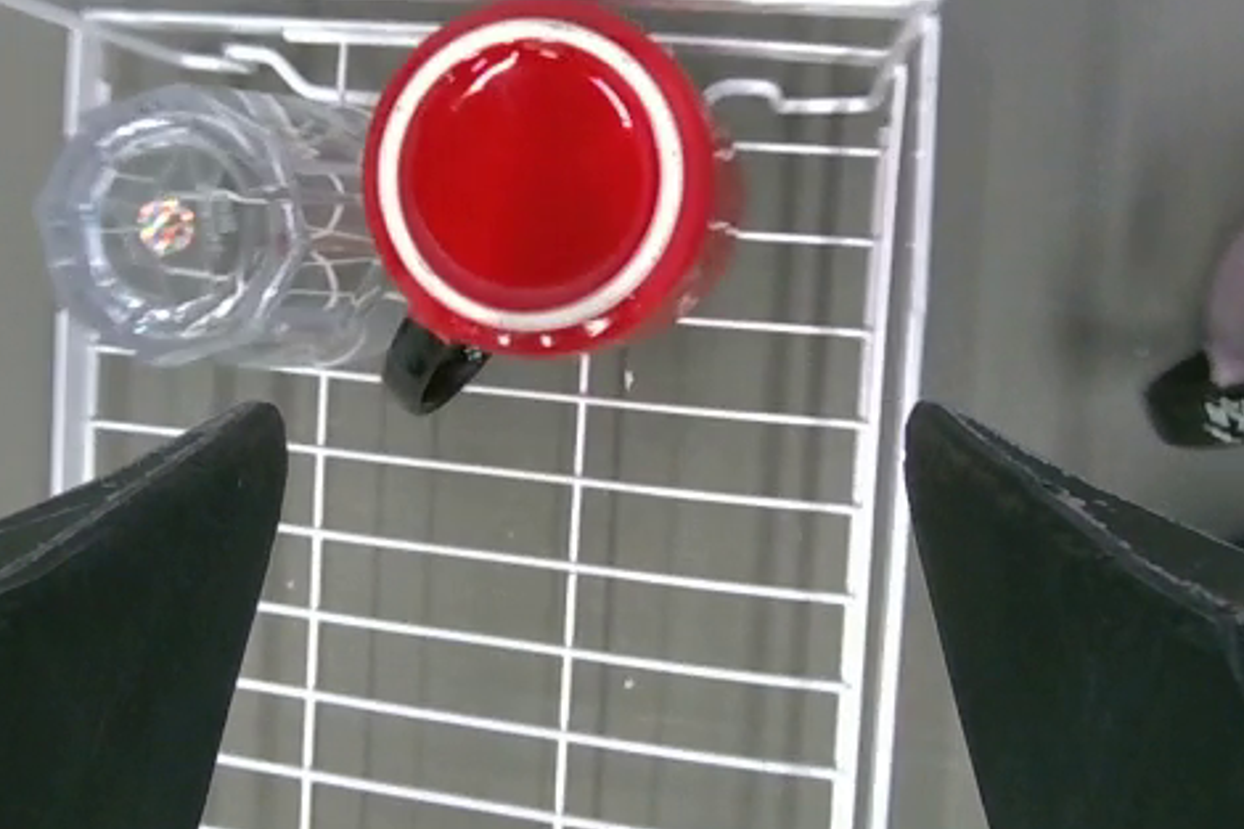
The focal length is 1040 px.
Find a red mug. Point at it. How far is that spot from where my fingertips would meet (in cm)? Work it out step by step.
Where the fingertips would meet: at (593, 425), depth ~ 14.9 cm
Red mug: at (551, 176), depth ~ 23.2 cm
Ahead = object depth - fingertip depth = 23.2 - 14.9 = 8.3 cm
Right of the fingertips ~ -1.1 cm
Down from the fingertips ~ -4.4 cm
Straight-line distance = sqrt(ahead**2 + right**2 + down**2) = sqrt(8.3**2 + (-1.1)**2 + (-4.4)**2) = 9.5 cm
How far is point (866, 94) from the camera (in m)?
0.346
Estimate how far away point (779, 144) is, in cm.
35.0
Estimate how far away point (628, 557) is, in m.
0.361
